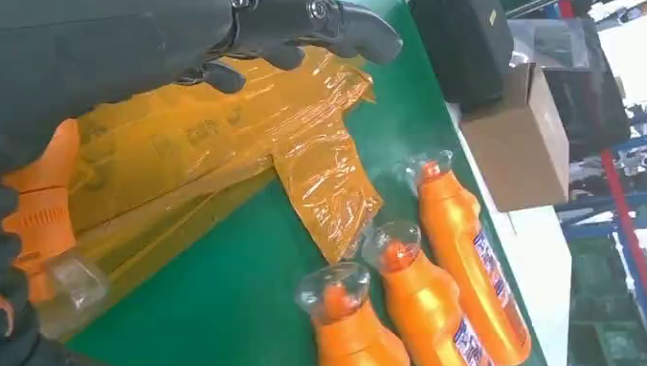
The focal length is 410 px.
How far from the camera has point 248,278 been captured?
0.32 metres

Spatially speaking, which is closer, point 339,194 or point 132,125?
point 132,125

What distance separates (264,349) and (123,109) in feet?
0.66

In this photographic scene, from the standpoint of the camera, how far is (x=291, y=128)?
0.39 meters

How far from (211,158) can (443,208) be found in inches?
12.60

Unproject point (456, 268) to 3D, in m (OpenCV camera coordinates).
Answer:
(0.162, 0.104, 0.512)

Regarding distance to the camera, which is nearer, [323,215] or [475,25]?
[323,215]

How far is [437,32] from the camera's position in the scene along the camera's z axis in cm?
70.1

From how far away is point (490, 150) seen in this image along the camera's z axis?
786mm

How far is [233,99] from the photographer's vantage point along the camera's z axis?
33.4 cm

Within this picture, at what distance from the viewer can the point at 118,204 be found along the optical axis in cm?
24.4

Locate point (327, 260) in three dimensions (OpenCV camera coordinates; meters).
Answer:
(0.004, 0.073, 0.389)

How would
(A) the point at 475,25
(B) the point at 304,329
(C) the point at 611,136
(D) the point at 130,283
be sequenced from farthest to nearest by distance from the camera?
(C) the point at 611,136 > (A) the point at 475,25 > (B) the point at 304,329 > (D) the point at 130,283

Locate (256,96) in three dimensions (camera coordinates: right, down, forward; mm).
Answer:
(-59, -76, 356)

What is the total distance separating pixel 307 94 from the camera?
417mm

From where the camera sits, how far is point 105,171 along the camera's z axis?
0.791 feet

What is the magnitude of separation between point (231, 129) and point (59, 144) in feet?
0.55

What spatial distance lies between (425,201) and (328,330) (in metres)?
0.26

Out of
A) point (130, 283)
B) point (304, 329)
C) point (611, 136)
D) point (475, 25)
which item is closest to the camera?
point (130, 283)

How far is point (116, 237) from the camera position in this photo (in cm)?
24.1

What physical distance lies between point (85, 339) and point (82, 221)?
65 millimetres

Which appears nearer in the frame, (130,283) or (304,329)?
(130,283)

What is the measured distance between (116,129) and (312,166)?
0.19 m
